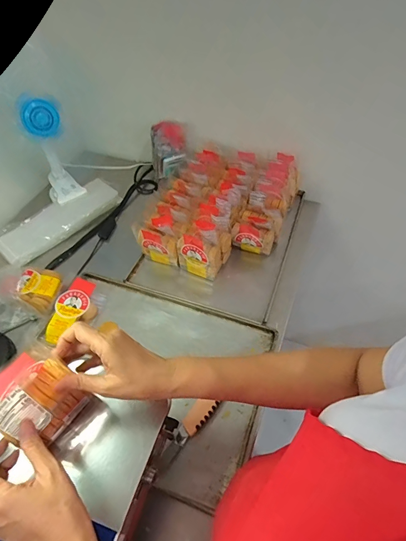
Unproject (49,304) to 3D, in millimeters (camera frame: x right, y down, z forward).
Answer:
(-309, 68, 695)

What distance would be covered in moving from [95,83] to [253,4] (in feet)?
1.796

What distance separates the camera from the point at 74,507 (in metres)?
0.309

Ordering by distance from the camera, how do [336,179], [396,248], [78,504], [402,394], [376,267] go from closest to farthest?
1. [402,394]
2. [78,504]
3. [336,179]
4. [396,248]
5. [376,267]

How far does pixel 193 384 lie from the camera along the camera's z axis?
14.75 inches

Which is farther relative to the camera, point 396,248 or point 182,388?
point 396,248

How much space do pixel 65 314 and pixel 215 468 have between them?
1.253 feet

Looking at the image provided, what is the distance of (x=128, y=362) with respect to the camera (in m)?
0.369

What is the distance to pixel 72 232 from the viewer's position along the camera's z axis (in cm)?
83.6

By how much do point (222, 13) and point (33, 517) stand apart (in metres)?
0.822

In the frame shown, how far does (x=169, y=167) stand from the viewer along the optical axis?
0.915m

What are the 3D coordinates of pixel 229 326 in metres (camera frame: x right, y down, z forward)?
(0.052, 0.108, 0.668)

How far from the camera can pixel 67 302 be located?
675mm

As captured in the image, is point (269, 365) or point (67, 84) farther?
point (67, 84)

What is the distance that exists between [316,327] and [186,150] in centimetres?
85.5

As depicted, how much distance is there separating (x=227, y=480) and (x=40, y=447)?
1.002 feet

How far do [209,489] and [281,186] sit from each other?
24.33 inches

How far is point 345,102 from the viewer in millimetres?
535

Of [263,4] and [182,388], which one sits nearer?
[182,388]

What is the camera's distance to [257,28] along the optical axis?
627 mm

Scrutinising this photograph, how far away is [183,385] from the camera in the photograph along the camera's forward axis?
37.2 centimetres

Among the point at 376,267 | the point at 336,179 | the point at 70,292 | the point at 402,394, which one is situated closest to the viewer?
the point at 402,394

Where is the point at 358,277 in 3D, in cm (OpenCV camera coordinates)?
(48.0, 2.3, 106.4)
